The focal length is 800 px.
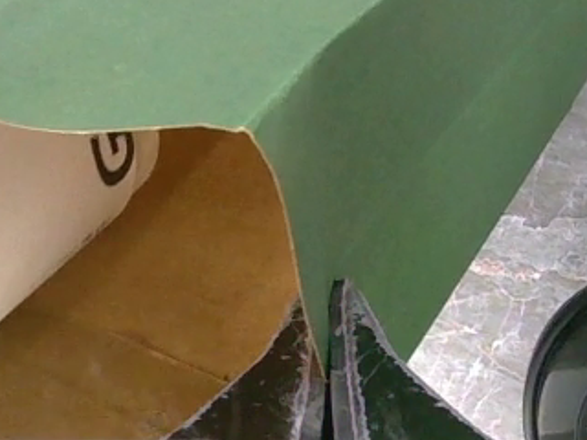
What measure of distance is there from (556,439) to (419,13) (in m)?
0.138

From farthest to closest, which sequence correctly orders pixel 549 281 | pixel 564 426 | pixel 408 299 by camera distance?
pixel 549 281, pixel 564 426, pixel 408 299

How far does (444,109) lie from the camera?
16.4cm

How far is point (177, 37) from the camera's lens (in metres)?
0.116

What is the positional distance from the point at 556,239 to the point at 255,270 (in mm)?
161

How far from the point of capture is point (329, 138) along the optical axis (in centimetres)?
12.2

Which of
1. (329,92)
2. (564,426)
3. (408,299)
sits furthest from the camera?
(564,426)

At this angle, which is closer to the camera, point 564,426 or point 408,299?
point 408,299

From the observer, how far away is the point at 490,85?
0.612ft

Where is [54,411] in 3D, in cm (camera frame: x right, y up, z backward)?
(-5.9, -4.8, -20.1)

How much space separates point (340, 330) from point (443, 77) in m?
0.063

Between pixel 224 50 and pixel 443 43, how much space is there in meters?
0.054

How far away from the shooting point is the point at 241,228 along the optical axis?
0.801 feet

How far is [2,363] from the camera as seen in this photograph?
213mm

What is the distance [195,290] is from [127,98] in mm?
130

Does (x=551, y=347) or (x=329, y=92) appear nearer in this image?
(x=329, y=92)

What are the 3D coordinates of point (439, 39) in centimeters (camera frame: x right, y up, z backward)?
(2.8, 3.4, -14.8)

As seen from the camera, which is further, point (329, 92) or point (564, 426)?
point (564, 426)

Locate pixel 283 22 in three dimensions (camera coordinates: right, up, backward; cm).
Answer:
(-0.1, 2.9, -11.8)

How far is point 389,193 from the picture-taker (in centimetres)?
15.0

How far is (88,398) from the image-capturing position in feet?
0.669

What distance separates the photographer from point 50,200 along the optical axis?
0.195 m

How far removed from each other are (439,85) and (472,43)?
0.64 inches
